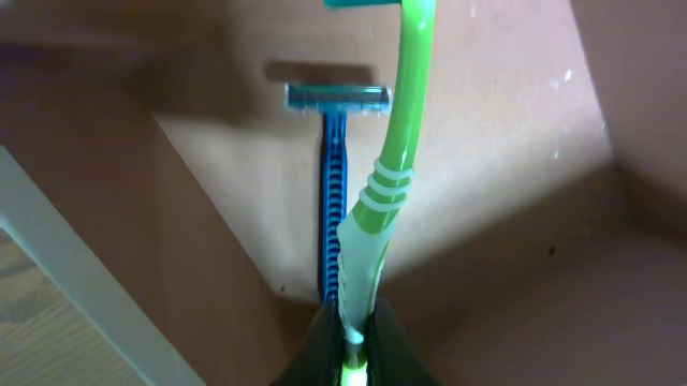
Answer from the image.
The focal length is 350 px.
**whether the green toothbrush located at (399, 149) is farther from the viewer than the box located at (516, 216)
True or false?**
False

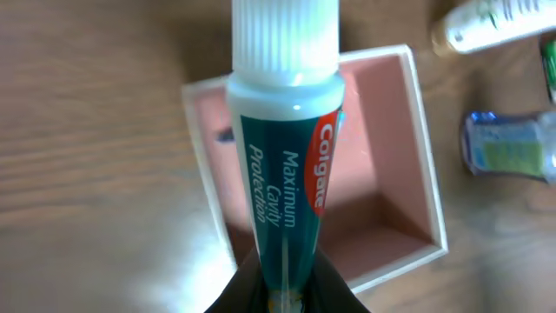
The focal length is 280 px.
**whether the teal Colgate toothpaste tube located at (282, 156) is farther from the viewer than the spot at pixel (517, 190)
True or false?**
False

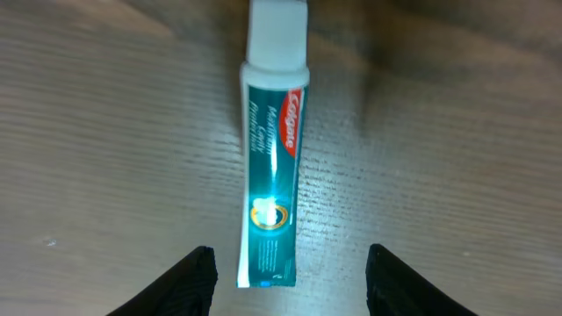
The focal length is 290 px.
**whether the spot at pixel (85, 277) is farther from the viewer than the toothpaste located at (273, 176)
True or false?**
True

